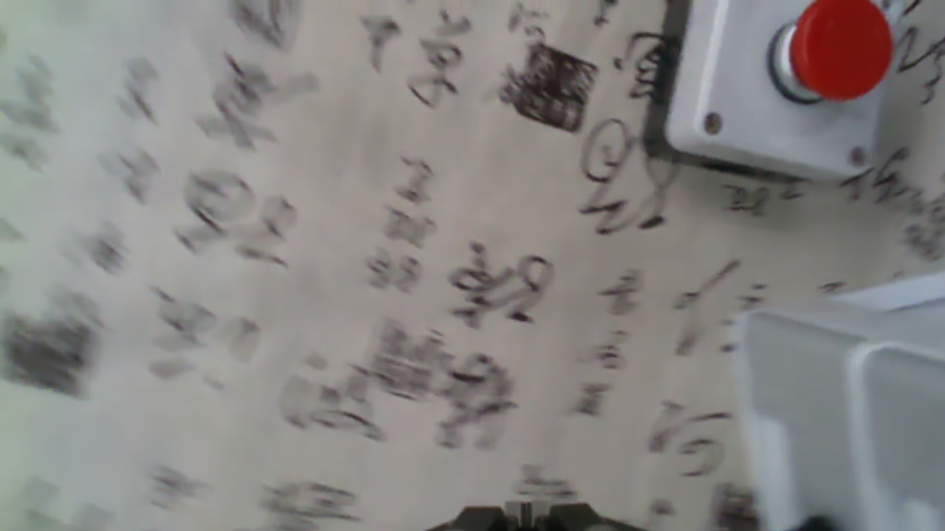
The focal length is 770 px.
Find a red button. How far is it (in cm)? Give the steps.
Position in the image: (842, 43)
Opposite edges: (791, 50), (892, 50)
Size in pixels = 892 - 791 = 101 px
Actual size ≈ 3.2 cm
Distance = focal length * actual size / size in pixels = 770 * 3.2 / 101 = 24.4 cm
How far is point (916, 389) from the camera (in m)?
0.21
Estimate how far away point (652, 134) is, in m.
0.32
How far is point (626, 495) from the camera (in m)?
0.34
